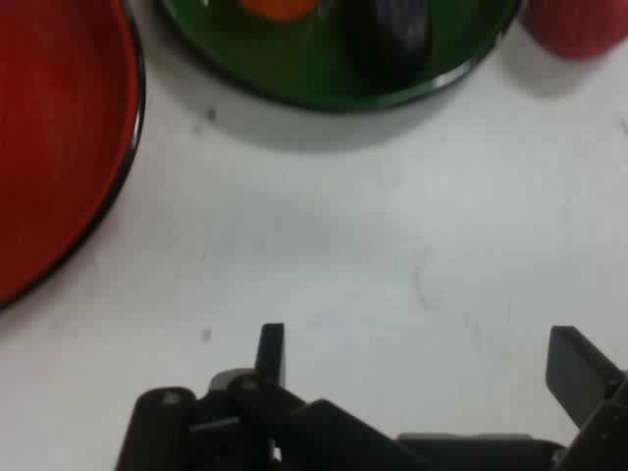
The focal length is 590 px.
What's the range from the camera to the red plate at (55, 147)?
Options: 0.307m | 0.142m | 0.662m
0.307m

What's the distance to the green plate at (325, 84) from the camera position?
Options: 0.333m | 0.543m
0.333m

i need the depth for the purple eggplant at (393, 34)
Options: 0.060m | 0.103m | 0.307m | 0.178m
0.307m

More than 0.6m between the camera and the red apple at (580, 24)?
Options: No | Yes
No

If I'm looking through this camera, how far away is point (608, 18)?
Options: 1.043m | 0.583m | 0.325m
0.325m

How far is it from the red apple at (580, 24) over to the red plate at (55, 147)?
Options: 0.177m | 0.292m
0.292m

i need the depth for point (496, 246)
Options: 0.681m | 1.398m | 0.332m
0.332m

